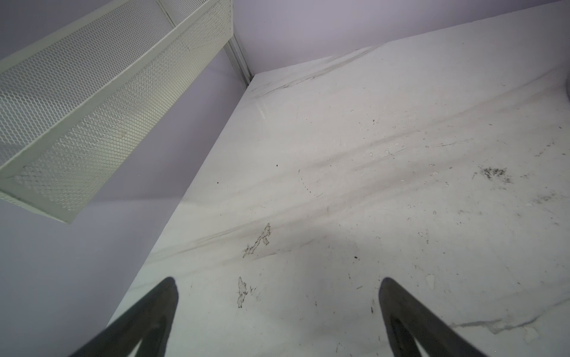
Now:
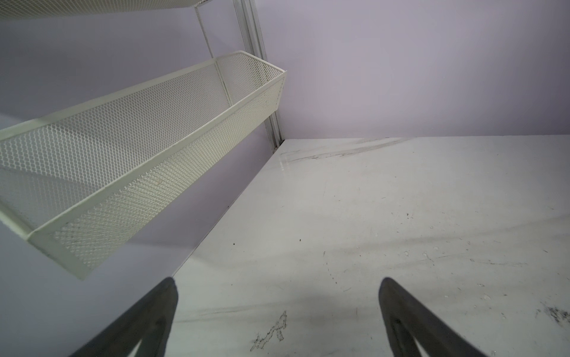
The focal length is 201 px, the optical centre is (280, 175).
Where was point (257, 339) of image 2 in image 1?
[248, 248]
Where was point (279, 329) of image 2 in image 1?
[264, 237]
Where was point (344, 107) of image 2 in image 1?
[309, 22]
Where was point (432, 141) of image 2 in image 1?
[402, 44]
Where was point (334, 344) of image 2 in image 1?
[310, 236]
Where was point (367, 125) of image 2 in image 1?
[337, 39]
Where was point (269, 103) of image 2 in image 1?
[220, 27]
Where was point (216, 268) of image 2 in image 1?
[205, 205]
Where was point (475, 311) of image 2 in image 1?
[424, 186]
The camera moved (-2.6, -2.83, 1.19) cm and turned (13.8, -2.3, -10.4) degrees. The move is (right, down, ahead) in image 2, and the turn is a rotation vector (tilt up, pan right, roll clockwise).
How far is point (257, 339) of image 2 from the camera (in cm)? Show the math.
Same point in image 1: (248, 248)
Lens distortion: small, but non-square pixels can throw off triangulation
Depth by eye ~ 20.9 cm
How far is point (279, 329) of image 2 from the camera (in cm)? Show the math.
Same point in image 1: (264, 237)
Lens distortion: small, but non-square pixels can throw off triangulation
Depth by eye ~ 21.1 cm
